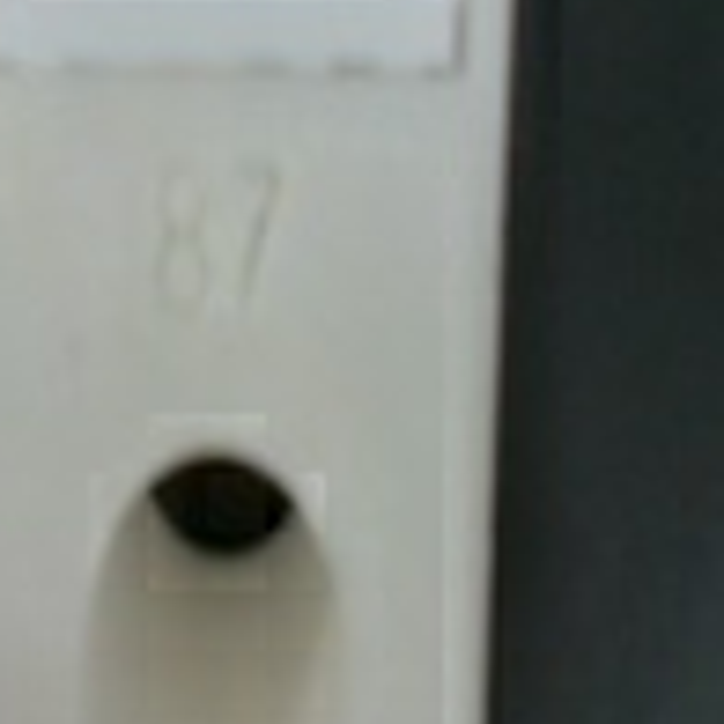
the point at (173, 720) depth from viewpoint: 8 centimetres.
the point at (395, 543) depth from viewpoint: 7 centimetres.
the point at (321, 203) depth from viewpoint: 6 centimetres.
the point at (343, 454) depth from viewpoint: 7 centimetres.
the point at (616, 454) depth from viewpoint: 10 centimetres.
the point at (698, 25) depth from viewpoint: 9 centimetres.
